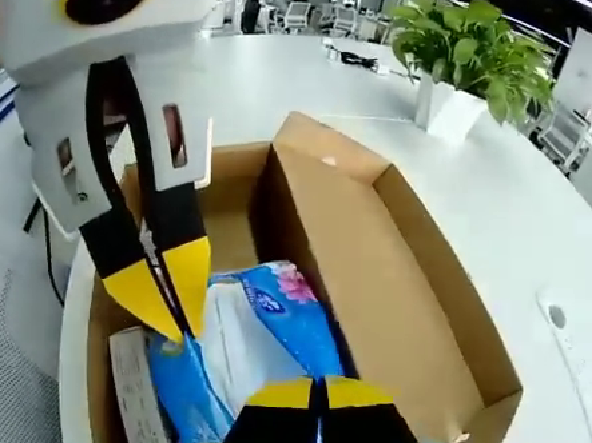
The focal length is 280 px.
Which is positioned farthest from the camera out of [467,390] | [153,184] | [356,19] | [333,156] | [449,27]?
[356,19]

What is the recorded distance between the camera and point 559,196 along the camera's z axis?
0.482 meters

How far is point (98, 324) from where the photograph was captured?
14.2 cm

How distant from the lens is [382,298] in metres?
0.193

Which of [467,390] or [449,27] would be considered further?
[449,27]

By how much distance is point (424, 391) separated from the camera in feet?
0.473

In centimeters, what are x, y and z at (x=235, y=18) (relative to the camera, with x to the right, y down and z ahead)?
(-48.4, -155.7, 169.7)

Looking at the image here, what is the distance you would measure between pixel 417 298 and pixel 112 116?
26.1cm

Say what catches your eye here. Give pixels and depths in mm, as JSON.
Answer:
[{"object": "potted green plant", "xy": [471, 43], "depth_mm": 329}, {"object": "white table", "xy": [533, 203], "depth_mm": 429}, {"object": "soft blue-and-white plastic pack", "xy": [258, 338], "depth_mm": 133}, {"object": "open cardboard shoe box", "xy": [425, 270], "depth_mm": 270}]

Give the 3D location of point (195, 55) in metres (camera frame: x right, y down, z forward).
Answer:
(-0.040, -0.066, 0.092)

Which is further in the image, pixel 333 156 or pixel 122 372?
pixel 333 156

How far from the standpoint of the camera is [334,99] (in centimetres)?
61.5

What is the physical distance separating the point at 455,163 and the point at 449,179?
0.240ft

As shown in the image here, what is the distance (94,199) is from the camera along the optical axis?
0.084 metres

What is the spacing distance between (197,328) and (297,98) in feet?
1.917

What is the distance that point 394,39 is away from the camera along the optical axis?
0.521 meters

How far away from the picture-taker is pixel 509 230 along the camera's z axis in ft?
1.178

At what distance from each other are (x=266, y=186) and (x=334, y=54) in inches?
35.02
